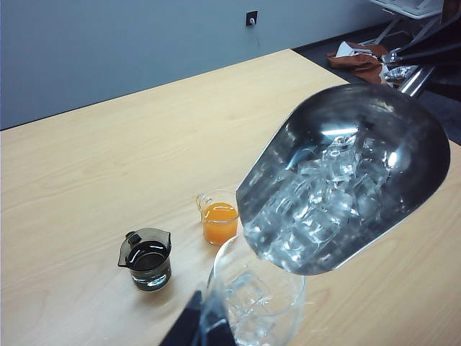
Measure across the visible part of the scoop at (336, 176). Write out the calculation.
True size ≈ 16.6 cm
Edges: (256, 252), (416, 102)
Apparent size = sqrt((416 - 256)^2 + (252 - 102)^2) = 219 px
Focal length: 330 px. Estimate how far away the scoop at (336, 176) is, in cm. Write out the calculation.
Distance from the camera = focal length * true size / apparent size = 330 * 16.6 / 219 = 25.0 cm
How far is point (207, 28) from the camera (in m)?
2.066
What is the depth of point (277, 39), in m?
2.518
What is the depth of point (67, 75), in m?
1.699
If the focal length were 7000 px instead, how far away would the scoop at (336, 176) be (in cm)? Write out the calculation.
Distance from the camera = focal length * true size / apparent size = 7000 * 16.6 / 219 = 530.6 cm
